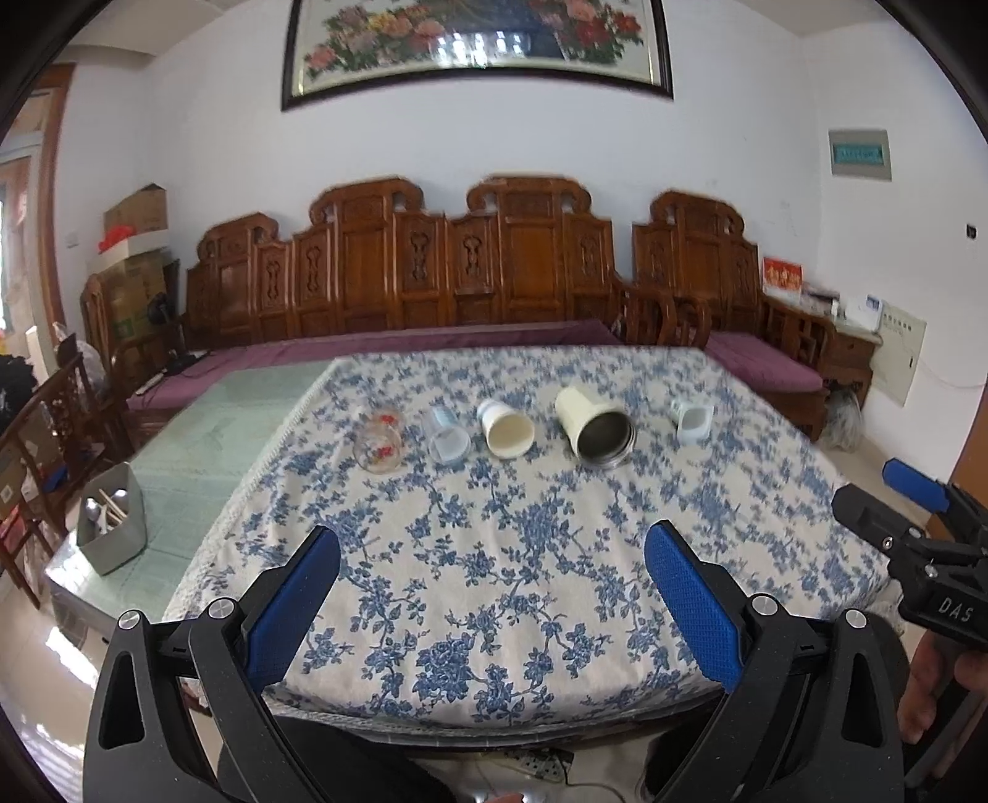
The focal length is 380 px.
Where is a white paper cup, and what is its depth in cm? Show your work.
Location: (509, 430)
Edge pixels: (484, 434), (529, 418)
Size in pixels = √((529 - 484)² + (434 - 418)²) = 48 px
True size ≈ 6.7 cm
Depth = focal length · true size / size in pixels = 380 · 6.7 / 48 = 53.0 cm
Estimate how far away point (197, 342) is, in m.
1.504
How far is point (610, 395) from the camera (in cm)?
71.0
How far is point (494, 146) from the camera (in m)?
1.315
